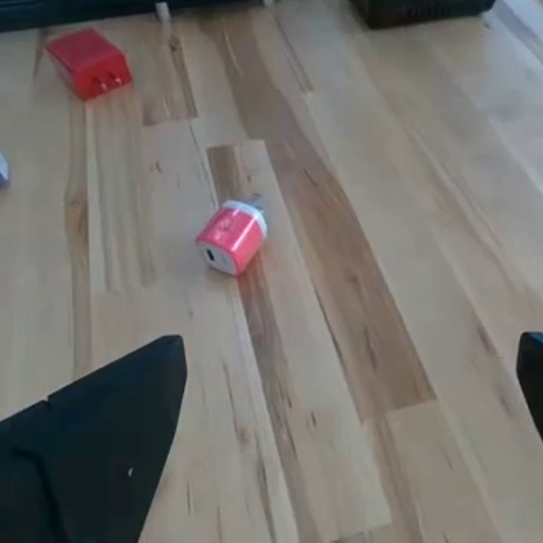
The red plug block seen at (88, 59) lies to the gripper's left.
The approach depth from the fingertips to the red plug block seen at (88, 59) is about 337 millimetres.
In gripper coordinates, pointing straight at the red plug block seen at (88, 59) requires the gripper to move up.
